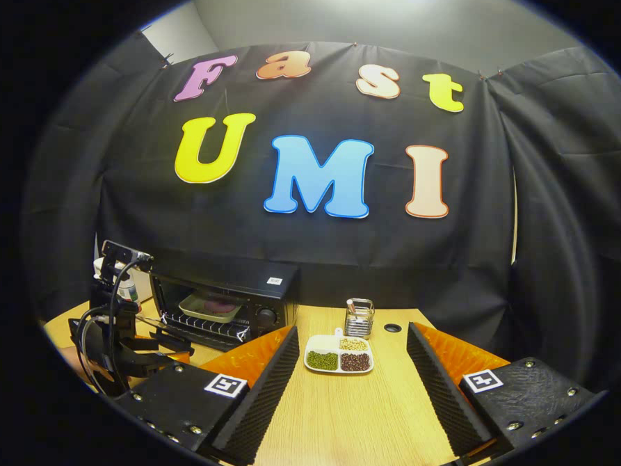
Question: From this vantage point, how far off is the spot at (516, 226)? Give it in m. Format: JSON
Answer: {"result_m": 0.552}

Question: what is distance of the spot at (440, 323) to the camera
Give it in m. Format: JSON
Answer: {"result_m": 0.670}

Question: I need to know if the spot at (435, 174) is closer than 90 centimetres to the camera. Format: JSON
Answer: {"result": true}

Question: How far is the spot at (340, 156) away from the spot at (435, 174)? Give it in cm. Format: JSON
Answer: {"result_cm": 32.1}

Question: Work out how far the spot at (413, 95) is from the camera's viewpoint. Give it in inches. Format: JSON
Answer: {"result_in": 23.5}

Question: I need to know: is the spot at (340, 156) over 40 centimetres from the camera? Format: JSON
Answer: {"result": true}

